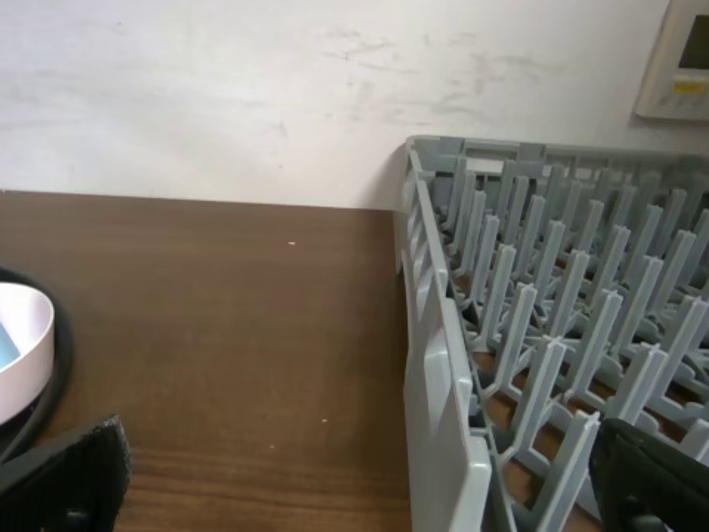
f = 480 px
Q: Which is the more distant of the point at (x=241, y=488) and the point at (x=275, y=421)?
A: The point at (x=275, y=421).
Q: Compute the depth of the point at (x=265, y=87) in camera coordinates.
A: Approximately 21.6 in.
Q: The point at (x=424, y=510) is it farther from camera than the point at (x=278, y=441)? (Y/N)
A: N.
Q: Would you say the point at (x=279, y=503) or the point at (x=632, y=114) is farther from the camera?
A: The point at (x=632, y=114).
